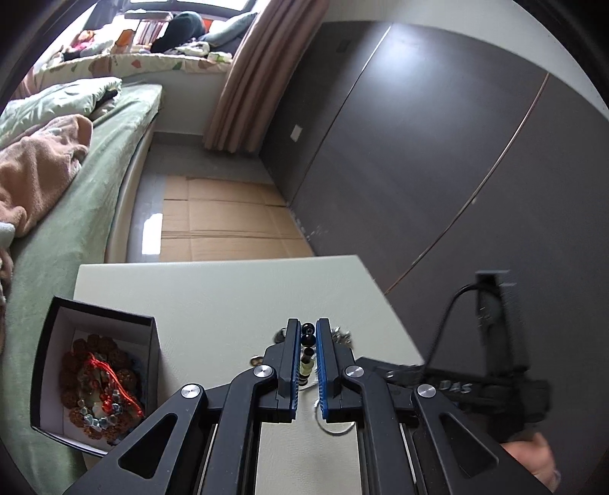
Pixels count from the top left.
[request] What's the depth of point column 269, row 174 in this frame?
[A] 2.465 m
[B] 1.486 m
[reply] B
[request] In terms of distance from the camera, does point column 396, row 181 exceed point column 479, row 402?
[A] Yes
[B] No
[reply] A
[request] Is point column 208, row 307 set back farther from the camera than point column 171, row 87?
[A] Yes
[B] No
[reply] B
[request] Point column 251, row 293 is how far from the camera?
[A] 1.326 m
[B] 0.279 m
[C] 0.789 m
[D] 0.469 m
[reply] B
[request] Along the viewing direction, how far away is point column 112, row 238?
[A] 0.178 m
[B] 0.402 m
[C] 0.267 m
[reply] B
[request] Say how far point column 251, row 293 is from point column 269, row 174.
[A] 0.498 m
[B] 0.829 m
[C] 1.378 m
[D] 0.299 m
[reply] C
